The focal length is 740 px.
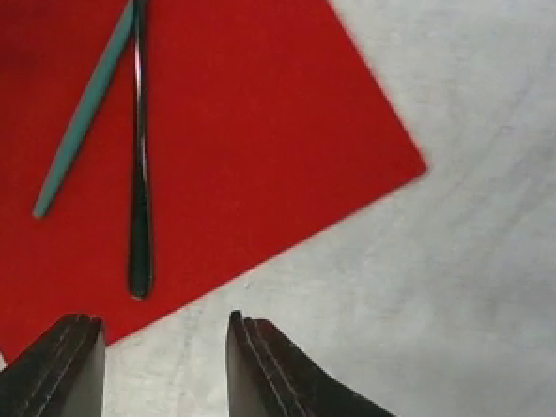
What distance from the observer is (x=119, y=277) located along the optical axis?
31.5 cm

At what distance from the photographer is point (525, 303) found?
295 mm

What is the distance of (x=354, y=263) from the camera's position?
0.303 metres

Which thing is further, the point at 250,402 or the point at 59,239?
the point at 59,239

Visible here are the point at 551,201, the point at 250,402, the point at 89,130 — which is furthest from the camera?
the point at 89,130

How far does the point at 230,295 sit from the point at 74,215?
7.8cm

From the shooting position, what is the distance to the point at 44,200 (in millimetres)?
316

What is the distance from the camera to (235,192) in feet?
1.012

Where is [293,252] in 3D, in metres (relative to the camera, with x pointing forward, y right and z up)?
(0.306, 0.006, -0.018)

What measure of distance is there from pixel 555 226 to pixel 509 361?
5.4 cm

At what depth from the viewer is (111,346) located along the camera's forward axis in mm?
316

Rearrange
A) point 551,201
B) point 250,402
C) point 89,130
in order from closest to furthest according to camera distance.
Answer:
point 250,402 < point 551,201 < point 89,130

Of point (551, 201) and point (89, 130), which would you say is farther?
point (89, 130)

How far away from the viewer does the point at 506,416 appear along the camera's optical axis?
11.60 inches

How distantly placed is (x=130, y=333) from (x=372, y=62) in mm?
150

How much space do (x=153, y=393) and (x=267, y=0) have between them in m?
0.172

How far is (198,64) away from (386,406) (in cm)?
15.9

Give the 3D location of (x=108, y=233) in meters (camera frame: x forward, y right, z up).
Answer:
(0.316, -0.074, -0.011)

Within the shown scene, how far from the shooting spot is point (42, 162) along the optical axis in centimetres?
32.1

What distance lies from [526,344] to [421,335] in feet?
0.125

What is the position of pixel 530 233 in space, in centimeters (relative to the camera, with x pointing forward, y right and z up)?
(29.5, 9.4, -1.0)

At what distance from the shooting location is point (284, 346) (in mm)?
120

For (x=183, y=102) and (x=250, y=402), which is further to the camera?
(x=183, y=102)
